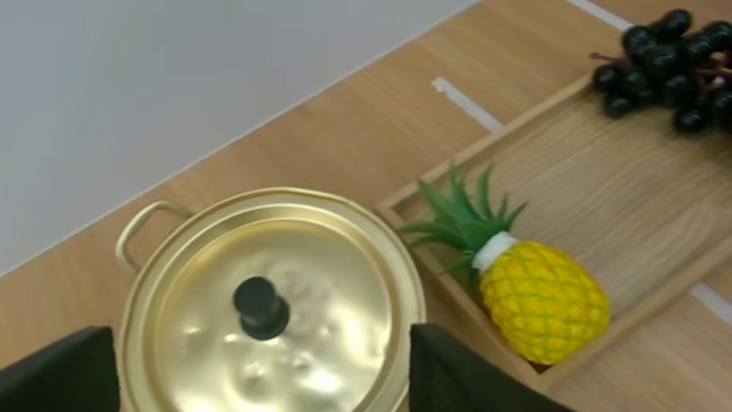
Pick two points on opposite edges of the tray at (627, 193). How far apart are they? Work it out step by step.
Actual span ≈ 16.3 cm
Edge pixels: (516, 120), (652, 314)
Span in pixels = √((652 - 516)² + (314 - 120)²) = 237 px
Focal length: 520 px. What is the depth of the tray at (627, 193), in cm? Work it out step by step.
Distance from the camera = focal length × actual span / span in pixels = 520 × 16.3 / 237 = 35.8 cm
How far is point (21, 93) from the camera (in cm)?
33.7
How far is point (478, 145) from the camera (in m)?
0.39
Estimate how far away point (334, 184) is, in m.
0.42
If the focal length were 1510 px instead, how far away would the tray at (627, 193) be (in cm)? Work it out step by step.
Distance from the camera = focal length × actual span / span in pixels = 1510 × 16.3 / 237 = 103.9 cm
